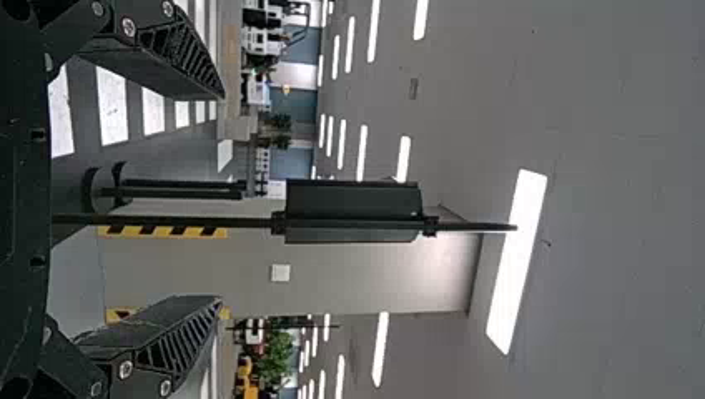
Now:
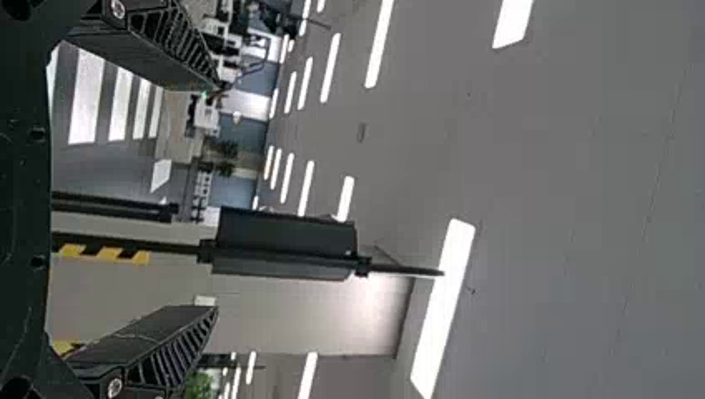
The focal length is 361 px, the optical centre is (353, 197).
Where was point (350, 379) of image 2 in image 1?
[423, 335]
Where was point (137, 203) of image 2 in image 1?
[208, 184]
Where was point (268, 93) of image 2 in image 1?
[314, 61]
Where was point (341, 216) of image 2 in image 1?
[401, 178]
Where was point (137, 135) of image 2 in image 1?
[199, 120]
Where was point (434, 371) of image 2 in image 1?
[511, 326]
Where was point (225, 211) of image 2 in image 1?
[292, 184]
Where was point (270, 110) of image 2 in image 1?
[317, 78]
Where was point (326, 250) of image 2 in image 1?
[392, 213]
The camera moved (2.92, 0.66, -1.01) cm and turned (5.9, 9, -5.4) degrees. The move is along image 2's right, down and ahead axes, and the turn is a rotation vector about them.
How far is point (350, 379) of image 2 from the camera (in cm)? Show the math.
In image 1: (423, 335)
Lens distortion: small
Corrected for the turn = (423, 335) rotated by (-5.9, -9, 5.4) degrees = (352, 381)
Parallax in x = 352 − 350 = 2 px, too small to triangulate
Estimated depth ≈ 361.6 cm
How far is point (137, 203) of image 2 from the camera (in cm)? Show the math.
In image 1: (208, 184)
Lens distortion: small
Corrected for the turn = (208, 184) rotated by (-5.9, -9, 5.4) degrees = (137, 204)
Parallax in y = 204 − 203 = 1 px, too small to triangulate
Estimated depth ≈ 233.9 cm
